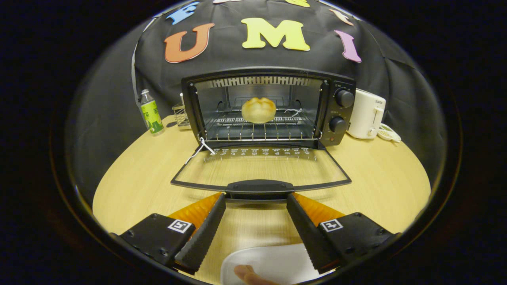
Can you measure the green-labelled bottle near [150, 112] to the round golden bun near [258, 109]?
Answer: 387 mm or so.
Which one is farther, camera-wise: the round golden bun near [258, 109] or the green-labelled bottle near [150, 112]?
Answer: The green-labelled bottle is more distant.
Let me know the depth of the black toaster oven near [337, 111].
Answer: The black toaster oven near [337, 111] sits about 206 mm away.
Give your best guess for how wide the round golden bun near [258, 109] is.
Answer: Somewhere near 68 mm.
